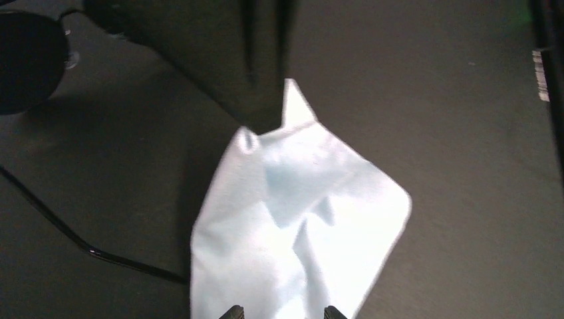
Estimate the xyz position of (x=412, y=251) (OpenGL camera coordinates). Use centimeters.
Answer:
(6.9, -4.9, -15.7)

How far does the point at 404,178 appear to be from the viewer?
0.559 ft

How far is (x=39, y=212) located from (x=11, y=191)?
2.0 centimetres

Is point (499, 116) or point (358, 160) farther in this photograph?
point (499, 116)

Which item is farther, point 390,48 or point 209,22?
point 390,48

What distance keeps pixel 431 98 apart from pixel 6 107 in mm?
249

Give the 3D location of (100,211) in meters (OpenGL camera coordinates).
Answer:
(-0.096, -0.026, -0.150)

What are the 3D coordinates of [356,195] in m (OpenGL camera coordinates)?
(0.040, -0.019, -0.162)

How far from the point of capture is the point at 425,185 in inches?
6.71

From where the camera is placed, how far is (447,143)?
181mm

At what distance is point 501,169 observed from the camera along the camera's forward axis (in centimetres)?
17.8

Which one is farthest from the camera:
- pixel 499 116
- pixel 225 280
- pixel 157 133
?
pixel 499 116

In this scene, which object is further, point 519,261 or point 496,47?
point 496,47

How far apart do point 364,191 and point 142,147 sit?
0.128 meters

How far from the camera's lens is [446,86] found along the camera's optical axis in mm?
195

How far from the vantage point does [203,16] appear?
70mm

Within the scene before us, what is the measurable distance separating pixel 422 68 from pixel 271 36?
0.505ft

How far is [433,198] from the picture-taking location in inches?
6.62

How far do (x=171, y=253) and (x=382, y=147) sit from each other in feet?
0.434

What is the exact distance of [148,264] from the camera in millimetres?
143

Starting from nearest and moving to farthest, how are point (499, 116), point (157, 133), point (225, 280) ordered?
point (225, 280)
point (157, 133)
point (499, 116)

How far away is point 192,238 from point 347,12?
185 mm

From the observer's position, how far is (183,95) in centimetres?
17.5
